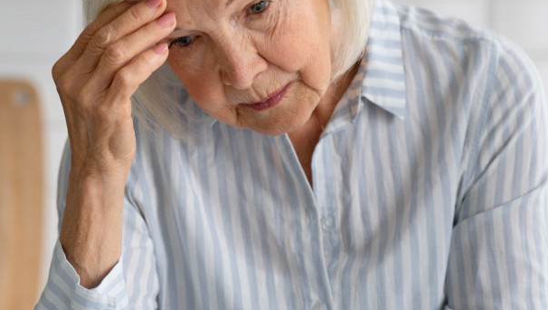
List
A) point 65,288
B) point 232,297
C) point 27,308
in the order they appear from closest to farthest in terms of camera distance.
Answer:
1. point 65,288
2. point 232,297
3. point 27,308

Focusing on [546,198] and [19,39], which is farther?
[19,39]

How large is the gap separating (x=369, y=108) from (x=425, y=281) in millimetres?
196

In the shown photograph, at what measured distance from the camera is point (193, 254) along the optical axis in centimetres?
101

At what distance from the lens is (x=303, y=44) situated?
85 cm

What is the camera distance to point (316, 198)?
100 centimetres

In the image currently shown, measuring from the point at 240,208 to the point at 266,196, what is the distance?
0.11 ft

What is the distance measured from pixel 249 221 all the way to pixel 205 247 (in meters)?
0.06

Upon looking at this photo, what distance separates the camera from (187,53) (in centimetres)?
84

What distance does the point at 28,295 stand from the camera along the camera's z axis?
181 cm

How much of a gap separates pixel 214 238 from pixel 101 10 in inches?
11.5

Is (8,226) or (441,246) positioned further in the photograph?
(8,226)

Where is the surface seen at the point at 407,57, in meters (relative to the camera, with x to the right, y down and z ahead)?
(0.15, -0.11, 1.02)

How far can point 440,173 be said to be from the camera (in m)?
0.98

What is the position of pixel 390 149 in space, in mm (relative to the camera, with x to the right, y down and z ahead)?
(126, -6, 1004)

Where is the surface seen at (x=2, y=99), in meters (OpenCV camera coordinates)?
(-0.54, -0.11, 1.83)

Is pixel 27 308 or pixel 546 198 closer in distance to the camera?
pixel 546 198

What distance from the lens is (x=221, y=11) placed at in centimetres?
80

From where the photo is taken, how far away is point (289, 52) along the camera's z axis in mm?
838

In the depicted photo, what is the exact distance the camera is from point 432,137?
0.99 meters

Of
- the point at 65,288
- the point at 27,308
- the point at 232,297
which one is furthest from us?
the point at 27,308

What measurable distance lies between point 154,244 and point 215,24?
0.31 meters

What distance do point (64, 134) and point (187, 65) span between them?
1060mm
